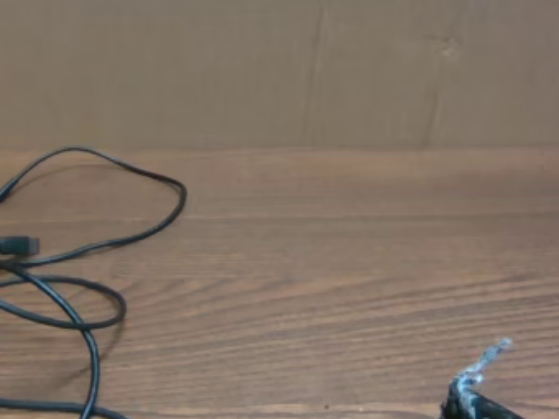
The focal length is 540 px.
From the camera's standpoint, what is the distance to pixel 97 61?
0.553m

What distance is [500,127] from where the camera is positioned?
68.2 centimetres

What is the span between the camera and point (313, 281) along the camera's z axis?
0.411 m

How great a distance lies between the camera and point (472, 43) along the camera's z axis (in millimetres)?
627

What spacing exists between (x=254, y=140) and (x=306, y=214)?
6.39 inches

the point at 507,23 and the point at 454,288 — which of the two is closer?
the point at 454,288

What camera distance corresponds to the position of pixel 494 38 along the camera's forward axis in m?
0.630

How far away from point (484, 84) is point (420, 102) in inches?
2.87

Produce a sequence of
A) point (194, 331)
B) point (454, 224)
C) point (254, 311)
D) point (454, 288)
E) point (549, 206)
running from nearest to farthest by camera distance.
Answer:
point (194, 331)
point (254, 311)
point (454, 288)
point (454, 224)
point (549, 206)

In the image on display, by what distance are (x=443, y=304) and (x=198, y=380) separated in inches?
7.47

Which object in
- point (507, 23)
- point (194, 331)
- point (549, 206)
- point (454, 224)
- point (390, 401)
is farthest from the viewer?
point (507, 23)

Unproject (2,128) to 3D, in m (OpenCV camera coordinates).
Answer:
(-0.312, -0.092, 0.562)

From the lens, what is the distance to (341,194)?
1.783 feet

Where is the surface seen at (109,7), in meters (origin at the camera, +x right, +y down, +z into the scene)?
(-0.175, -0.208, 0.532)

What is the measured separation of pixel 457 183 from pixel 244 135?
0.232 m

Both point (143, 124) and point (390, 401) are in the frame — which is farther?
point (143, 124)

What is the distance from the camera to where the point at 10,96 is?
54.9cm

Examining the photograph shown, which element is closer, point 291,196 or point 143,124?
point 291,196

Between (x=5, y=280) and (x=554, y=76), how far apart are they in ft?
2.042

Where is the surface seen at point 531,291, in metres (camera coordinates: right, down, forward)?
(0.182, 0.061, 0.428)

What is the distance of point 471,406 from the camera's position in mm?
92

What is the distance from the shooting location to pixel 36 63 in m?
0.539

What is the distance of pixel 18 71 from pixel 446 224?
0.456 metres
